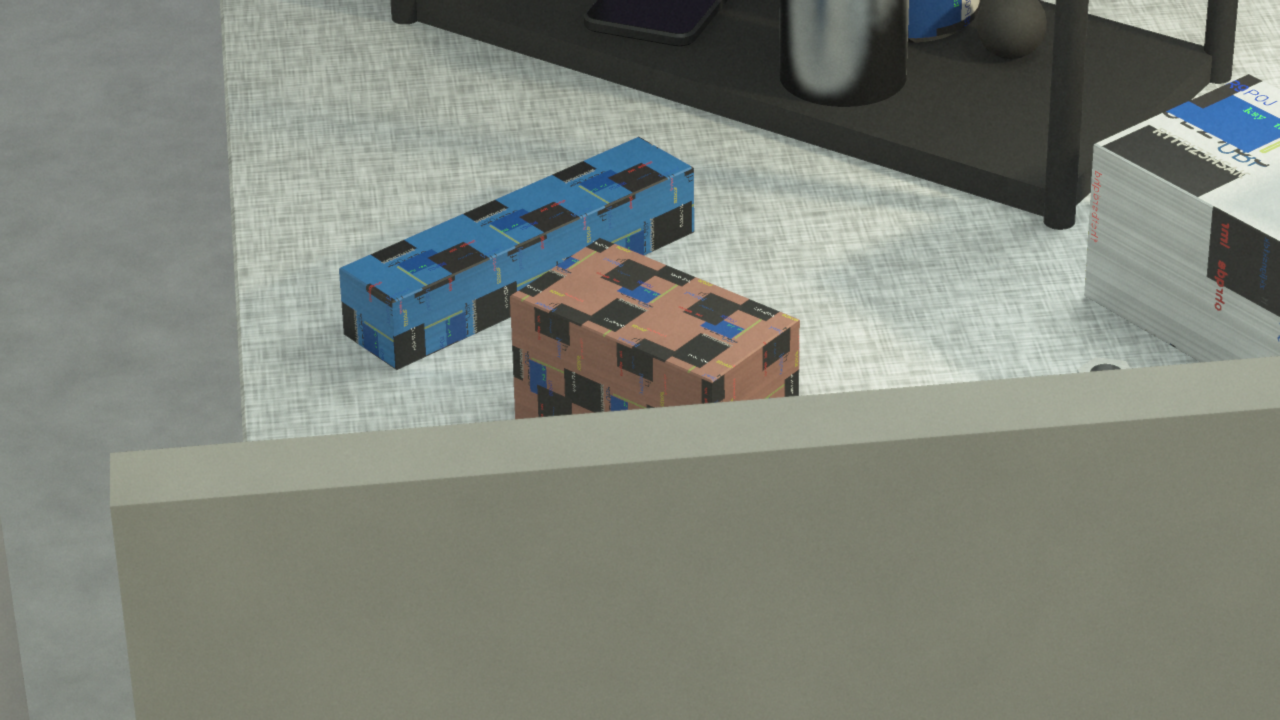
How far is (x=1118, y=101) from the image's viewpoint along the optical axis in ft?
6.412

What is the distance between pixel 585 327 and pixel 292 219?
29.6cm

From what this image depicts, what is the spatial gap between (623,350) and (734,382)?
0.056 metres

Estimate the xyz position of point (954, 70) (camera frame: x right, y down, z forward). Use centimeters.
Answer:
(17.9, -16.4, 198.7)

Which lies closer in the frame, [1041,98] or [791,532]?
[791,532]

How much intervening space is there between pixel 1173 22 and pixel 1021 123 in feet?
0.599

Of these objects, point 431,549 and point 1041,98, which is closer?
point 431,549

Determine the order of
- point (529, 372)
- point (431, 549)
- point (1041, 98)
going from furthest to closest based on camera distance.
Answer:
point (1041, 98), point (529, 372), point (431, 549)

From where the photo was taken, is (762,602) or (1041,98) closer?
(762,602)

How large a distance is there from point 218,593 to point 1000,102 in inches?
49.17

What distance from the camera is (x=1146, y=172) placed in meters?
1.743

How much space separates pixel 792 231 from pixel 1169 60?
0.269 metres

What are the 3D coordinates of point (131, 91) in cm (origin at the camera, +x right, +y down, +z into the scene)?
(-54.2, -28.6, 373.1)

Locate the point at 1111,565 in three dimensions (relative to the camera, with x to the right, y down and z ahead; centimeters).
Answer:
(10.6, 4.6, 78.3)

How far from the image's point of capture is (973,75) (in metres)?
1.982

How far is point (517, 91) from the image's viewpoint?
2011 mm

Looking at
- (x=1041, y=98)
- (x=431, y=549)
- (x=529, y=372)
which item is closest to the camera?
(x=431, y=549)

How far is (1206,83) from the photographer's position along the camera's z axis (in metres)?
2.002

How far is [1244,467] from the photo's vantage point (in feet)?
2.536

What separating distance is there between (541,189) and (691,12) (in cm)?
24.1

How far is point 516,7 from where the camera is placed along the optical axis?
206.0 centimetres

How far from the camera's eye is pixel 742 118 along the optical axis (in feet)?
6.478

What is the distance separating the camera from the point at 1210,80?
78.96 inches
